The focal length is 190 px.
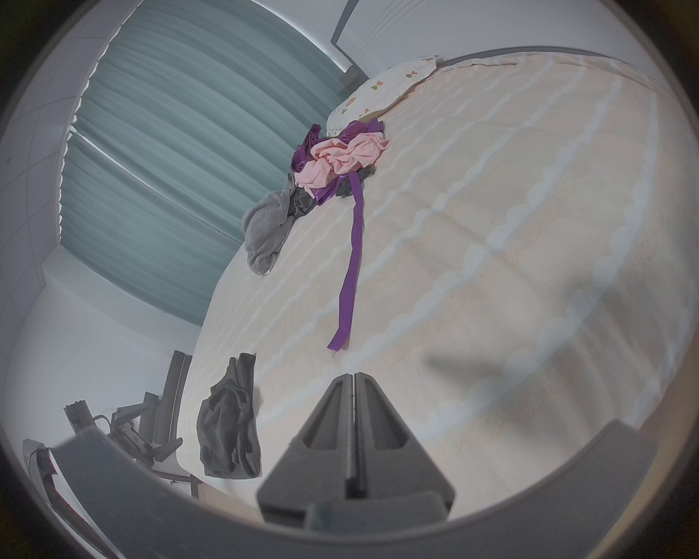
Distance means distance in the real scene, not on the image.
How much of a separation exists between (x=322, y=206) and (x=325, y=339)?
0.31 metres

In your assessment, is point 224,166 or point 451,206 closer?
point 451,206

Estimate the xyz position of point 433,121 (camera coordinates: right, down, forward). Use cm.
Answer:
(15.1, -28.4, 26.0)

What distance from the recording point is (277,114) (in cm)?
107.5

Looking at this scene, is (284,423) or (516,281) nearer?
(516,281)

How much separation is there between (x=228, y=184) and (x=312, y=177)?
4.653 ft

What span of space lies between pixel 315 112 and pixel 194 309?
263.6cm

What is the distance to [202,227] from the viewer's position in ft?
4.85

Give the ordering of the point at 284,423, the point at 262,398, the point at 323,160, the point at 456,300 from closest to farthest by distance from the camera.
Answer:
the point at 456,300 < the point at 284,423 < the point at 262,398 < the point at 323,160

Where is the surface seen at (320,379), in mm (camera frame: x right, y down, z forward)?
(-29, 101, 177)

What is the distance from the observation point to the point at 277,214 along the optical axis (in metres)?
0.47

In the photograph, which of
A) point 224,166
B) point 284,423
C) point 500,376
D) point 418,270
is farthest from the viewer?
point 224,166

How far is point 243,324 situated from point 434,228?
0.46m

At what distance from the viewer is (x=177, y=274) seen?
5.582 feet

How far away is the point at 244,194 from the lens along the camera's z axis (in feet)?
4.64

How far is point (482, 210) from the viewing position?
0.446 feet

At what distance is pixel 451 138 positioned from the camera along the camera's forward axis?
20.6 centimetres

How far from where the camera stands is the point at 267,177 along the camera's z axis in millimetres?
1379

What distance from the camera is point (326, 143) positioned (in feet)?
1.16

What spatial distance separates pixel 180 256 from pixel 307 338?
2.23 m

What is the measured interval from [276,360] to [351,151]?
1.336 ft

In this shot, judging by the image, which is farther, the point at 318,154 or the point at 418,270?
the point at 318,154

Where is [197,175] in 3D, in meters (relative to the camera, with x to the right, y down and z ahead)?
(-1.259, -0.866, 1.170)
